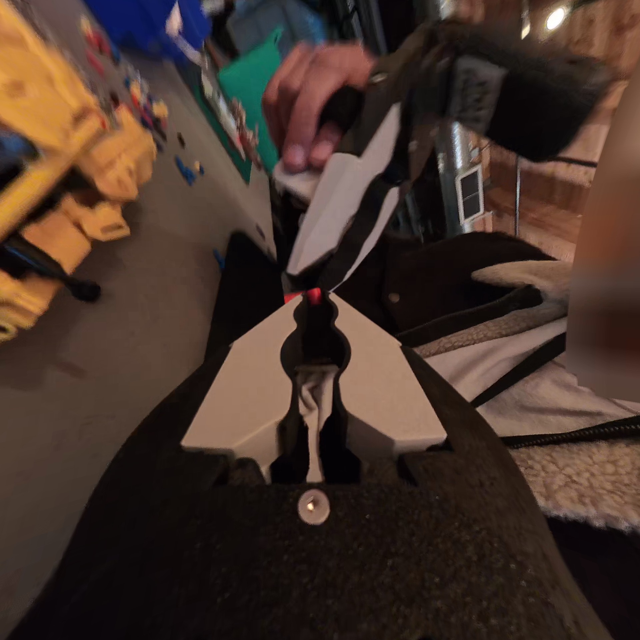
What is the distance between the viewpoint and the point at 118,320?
0.492 feet

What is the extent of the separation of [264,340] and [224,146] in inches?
27.59

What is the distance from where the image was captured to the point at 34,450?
95 mm

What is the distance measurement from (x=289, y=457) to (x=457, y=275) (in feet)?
0.958

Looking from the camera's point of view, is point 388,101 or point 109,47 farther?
point 109,47

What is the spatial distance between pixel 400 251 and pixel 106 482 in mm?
398

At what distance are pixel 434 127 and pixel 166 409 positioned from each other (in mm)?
230

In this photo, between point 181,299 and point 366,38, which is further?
point 366,38

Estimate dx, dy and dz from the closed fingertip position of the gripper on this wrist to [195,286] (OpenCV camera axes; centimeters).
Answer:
(-11.1, -1.5, 8.8)

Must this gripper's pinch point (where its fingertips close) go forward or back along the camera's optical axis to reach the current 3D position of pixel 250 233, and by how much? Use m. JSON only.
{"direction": "forward", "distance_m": 0.341}

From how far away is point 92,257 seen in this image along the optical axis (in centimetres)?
15.3

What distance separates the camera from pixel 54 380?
0.359ft

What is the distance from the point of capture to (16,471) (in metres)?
0.088

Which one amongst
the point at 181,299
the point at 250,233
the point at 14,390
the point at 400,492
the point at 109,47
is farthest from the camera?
the point at 250,233

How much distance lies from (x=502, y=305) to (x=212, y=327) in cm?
29.5

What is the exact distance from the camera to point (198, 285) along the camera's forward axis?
245mm

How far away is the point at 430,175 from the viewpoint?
4.917 metres

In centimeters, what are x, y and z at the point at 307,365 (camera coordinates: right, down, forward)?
(-1.6, 5.9, 35.3)

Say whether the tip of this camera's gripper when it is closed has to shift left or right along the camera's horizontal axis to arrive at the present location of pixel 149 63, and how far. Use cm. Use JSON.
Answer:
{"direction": "left", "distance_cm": 24.9}

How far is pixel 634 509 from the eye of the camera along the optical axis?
0.506 ft

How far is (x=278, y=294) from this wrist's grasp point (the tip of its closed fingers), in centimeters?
23.5

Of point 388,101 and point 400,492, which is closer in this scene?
point 400,492

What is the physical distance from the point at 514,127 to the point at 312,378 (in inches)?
11.49

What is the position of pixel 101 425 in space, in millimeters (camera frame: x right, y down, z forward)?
(-96, 46, 118)

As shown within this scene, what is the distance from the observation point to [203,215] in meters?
0.329

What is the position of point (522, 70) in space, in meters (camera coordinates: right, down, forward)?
(0.104, -0.128, 0.138)

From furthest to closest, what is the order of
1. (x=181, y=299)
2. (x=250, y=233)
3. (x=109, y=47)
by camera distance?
(x=250, y=233) > (x=109, y=47) > (x=181, y=299)
